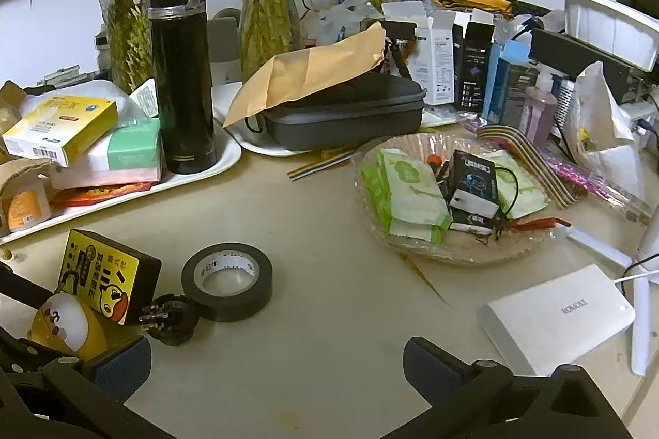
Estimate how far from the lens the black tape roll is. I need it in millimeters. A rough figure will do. 284 millimetres
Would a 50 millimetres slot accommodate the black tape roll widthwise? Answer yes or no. no
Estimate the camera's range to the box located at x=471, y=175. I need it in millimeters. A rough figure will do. 354 millimetres
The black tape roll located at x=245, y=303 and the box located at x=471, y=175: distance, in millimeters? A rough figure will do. 257 millimetres
